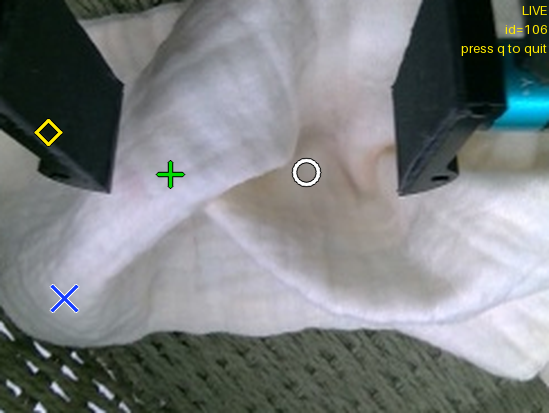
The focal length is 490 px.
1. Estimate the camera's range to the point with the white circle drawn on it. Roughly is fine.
0.14 meters
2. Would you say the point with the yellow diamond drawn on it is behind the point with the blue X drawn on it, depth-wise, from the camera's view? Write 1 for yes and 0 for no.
0
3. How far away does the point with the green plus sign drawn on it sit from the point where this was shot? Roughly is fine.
0.11 meters
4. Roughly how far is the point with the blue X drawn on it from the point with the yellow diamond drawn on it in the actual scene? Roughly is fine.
0.07 meters
